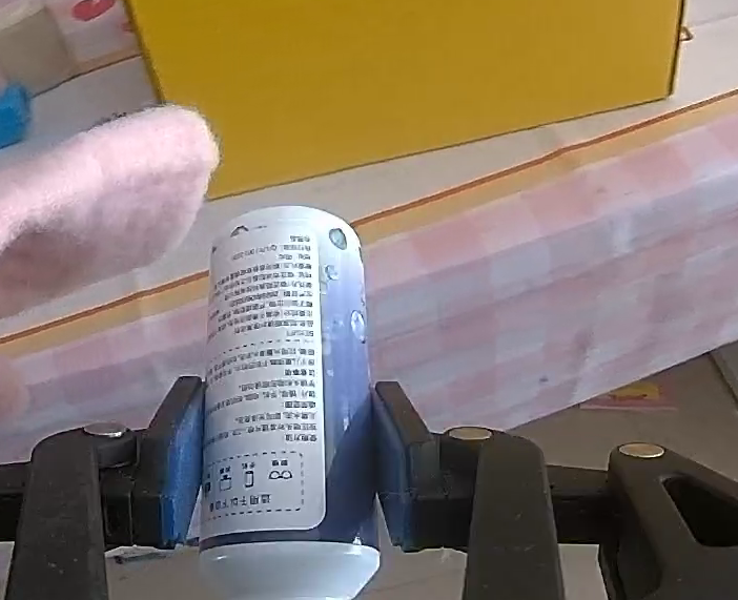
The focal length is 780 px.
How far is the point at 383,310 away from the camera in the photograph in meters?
0.320

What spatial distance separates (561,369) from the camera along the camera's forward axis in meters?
0.402

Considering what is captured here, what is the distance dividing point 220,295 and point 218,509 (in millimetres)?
39

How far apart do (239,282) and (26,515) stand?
0.223 ft

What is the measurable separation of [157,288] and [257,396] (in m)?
0.216

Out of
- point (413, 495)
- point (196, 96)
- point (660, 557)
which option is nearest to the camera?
point (660, 557)

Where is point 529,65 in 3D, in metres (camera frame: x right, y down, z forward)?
(0.071, -0.100, 0.325)

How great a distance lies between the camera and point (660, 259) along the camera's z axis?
35.7cm

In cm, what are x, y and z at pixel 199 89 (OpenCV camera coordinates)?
(-6.7, -8.3, 29.8)

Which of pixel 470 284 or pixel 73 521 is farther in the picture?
pixel 470 284

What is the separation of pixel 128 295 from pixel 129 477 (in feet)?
0.786

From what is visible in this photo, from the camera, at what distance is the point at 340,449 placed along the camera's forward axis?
121mm

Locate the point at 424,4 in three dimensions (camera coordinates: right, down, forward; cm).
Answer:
(2.3, -11.3, 28.9)

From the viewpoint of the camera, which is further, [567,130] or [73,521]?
[567,130]

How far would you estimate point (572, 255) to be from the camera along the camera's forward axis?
0.333m

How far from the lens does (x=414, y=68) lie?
313 mm

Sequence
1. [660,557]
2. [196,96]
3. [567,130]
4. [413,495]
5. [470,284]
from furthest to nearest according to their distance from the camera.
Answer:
[567,130]
[470,284]
[196,96]
[413,495]
[660,557]

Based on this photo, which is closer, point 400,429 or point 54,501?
point 54,501

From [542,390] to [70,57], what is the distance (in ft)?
1.083

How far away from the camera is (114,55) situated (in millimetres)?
444

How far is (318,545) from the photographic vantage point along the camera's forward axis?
4.42 inches

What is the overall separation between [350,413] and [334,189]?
0.761 feet

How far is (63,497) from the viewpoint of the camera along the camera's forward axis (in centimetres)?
7.7
